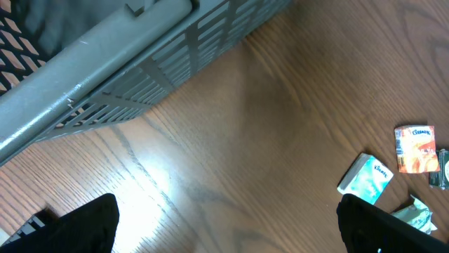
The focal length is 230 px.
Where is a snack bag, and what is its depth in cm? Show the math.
Pixel: (415, 136)
Edges: (414, 125), (419, 172)
Apparent size = √((419 - 414)² + (172 - 125)²) = 47 px
Physical size ≈ 7.4 cm
Distance from the camera = focal length × physical size / apparent size = 230 × 7.4 / 47 = 36.2 cm
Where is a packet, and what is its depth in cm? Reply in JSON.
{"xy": [415, 214], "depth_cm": 35.6}
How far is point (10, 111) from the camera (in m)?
0.08
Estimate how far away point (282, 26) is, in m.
0.37
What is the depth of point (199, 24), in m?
0.14
